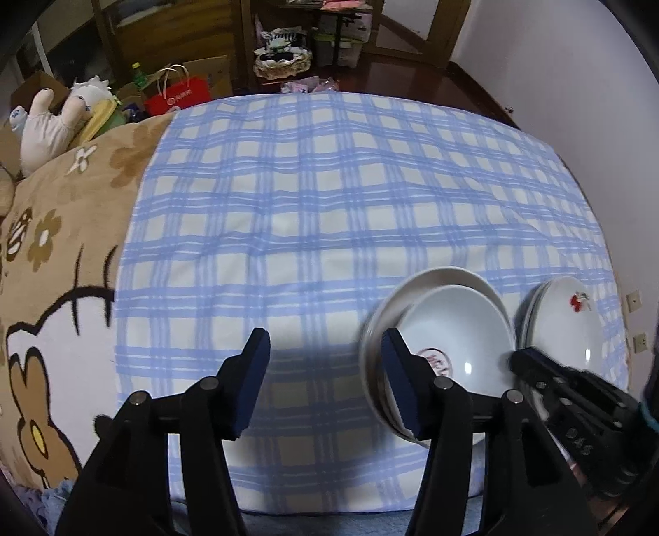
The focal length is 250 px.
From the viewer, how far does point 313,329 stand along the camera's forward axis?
8.31 inches

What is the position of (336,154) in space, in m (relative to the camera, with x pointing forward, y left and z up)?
(0.285, -0.012, 0.137)

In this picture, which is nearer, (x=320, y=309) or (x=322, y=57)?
(x=320, y=309)

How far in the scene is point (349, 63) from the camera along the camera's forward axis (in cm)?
114.8

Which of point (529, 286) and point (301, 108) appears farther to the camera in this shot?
point (301, 108)

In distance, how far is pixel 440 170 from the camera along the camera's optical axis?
28.9cm

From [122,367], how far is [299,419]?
7.08 inches

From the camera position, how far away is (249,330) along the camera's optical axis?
204 mm

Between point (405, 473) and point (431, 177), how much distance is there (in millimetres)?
323

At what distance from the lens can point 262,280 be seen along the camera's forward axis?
0.22 metres

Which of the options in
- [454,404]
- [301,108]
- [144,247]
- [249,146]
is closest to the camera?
[454,404]

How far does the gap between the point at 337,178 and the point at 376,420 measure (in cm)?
24.8

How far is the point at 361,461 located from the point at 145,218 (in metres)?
0.33

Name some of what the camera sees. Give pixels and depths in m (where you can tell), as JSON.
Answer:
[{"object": "bowls", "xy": [453, 330], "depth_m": 0.181}, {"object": "brown cartoon blanket", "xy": [62, 248]}]

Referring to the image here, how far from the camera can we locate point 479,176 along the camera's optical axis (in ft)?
0.99

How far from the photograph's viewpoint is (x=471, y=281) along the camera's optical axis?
179mm

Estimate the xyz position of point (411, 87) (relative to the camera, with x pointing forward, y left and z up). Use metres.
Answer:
(1.192, -0.515, 1.100)

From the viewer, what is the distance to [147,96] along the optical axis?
58.7cm
